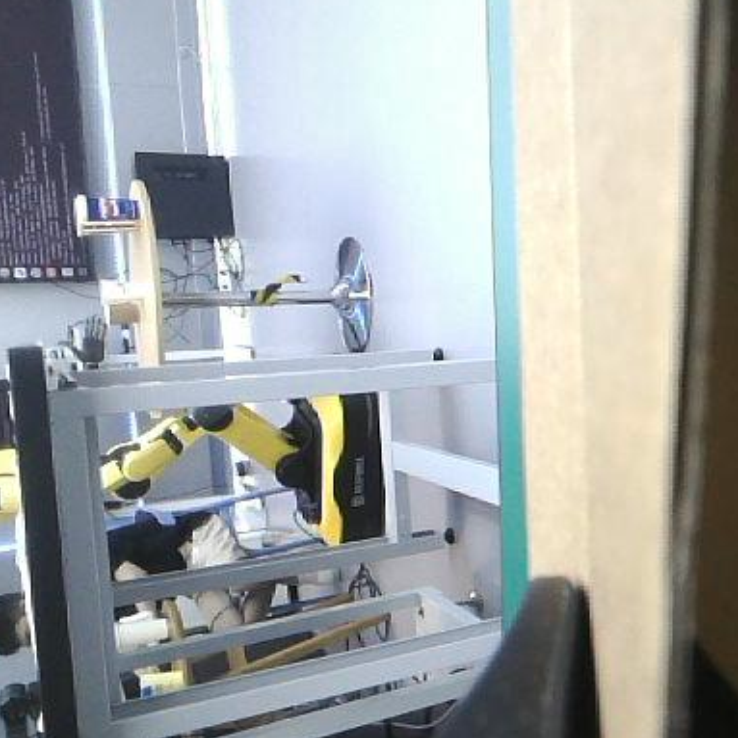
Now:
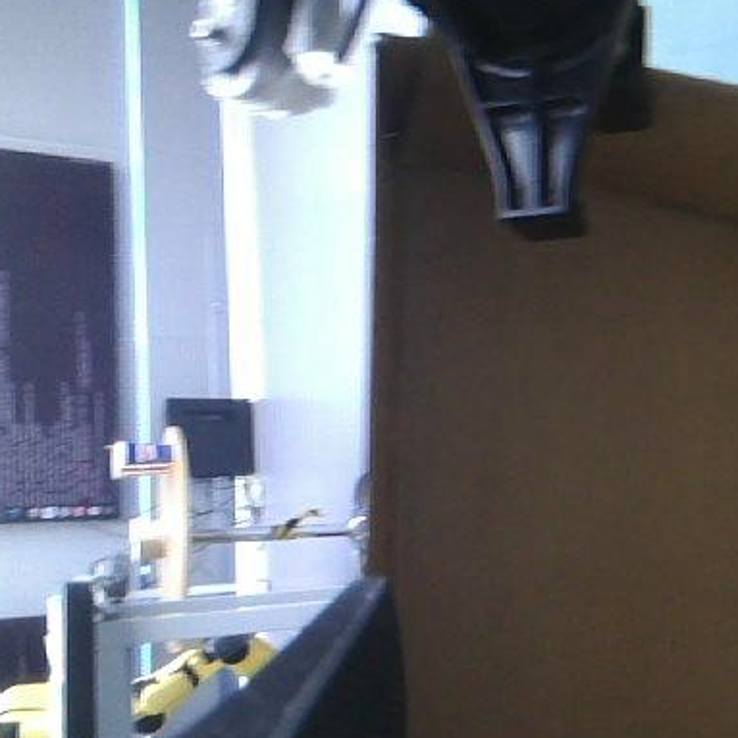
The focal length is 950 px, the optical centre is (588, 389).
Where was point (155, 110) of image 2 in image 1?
out of view
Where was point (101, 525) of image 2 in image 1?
[74, 286]
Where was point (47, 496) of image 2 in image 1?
[16, 255]
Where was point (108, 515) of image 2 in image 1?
[82, 277]
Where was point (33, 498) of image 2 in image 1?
[3, 257]
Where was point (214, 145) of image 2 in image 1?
out of view
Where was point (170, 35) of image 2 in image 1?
out of view
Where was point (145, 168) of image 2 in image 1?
out of view
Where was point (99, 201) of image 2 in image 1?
out of view
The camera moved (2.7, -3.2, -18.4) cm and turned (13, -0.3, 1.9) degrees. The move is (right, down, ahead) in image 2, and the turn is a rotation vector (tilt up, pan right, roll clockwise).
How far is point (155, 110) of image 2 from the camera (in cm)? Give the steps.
Match in image 1: out of view, so can't triangulate
Depth ~ 399.8 cm
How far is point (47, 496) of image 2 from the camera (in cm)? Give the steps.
Match in image 1: (16, 255)
Lens distortion: too large to triangulate
Depth ~ 367.6 cm
